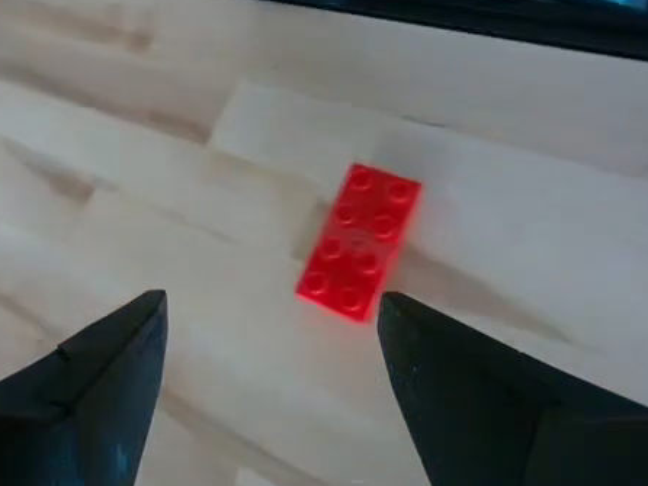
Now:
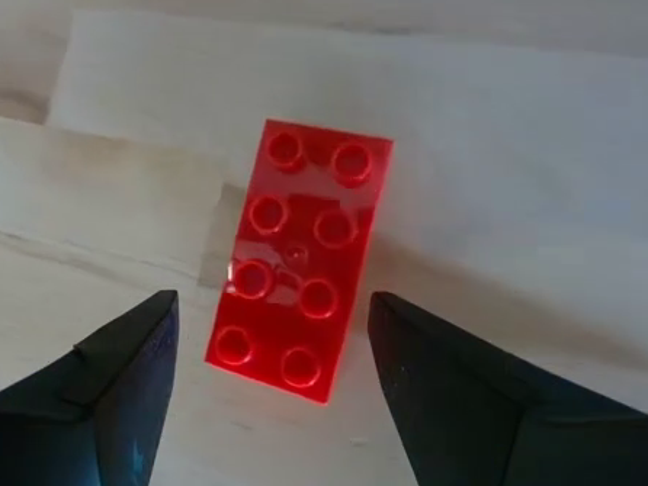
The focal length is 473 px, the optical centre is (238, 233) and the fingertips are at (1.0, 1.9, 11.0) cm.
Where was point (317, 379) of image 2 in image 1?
[359, 307]
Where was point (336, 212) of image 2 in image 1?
[385, 218]
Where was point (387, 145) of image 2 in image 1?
[418, 186]
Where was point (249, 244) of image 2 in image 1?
[331, 230]
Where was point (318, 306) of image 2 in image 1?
[368, 266]
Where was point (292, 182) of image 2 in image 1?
[362, 199]
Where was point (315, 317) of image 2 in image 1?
[365, 272]
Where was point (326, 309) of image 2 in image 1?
[372, 269]
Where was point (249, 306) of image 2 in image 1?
[327, 262]
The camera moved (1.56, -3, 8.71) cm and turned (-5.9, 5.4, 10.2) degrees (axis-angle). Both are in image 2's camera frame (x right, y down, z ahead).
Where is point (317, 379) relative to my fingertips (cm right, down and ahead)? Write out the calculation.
Match in image 1: (359, 307)
Lens distortion: small
Corrected for the turn = (359, 307) rotated by (5.9, -5.4, -10.2) degrees = (318, 239)
Parallax in y = 239 - 379 = -140 px
Pixels from centre = 239 - 233 = 6 px
Depth = (focal length * move down - pixels from centre * move ahead) / parallax = (473 * (-3) - 6 * 8.71) / (-140) = (-1419 - 52.26) / (-140) = -1471.26 / (-140) = 10.5 cm
Right of the camera = (x - centre x) * depth / focal length = (317 - 238) * 10.5 / 473 = 1.8 cm
Down from the camera = (y - centre y) * depth / focal length = (379 - 233) * 10.5 / 473 = 3.2 cm
Offset = (right, down, depth) - fingertips = (1.8, 3.2, 10.5) - (1.0, 1.9, 11.0) = (0.8, 1.3, -0.5) cm
Would the fingertips close on that exact spot? maybe
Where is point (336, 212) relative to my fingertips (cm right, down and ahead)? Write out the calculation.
Match in image 1: (385, 218)
Lens distortion: small
Corrected for the turn = (385, 218) rotated by (5.9, -5.4, -10.2) degrees = (330, 148)
Parallax in y = 148 - 212 = -64 px
Pixels from centre = 148 - 233 = -85 px
Depth = (focal length * move down - pixels from centre * move ahead) / parallax = (473 * (-3) - (-85) * 8.71) / (-64) = (-1419 - (-740.35)) / (-64) = -678.65 / (-64) = 10.6 cm
Right of the camera = (x - centre x) * depth / focal length = (336 - 238) * 10.6 / 473 = 2.2 cm
Down from the camera = (y - centre y) * depth / focal length = (212 - 233) * 10.6 / 473 = -0.5 cm
Offset = (right, down, depth) - fingertips = (2.2, -0.5, 10.6) - (1.0, 1.9, 11.0) = (1.2, -2.4, -0.4) cm
Would the fingertips close on that exact spot? no
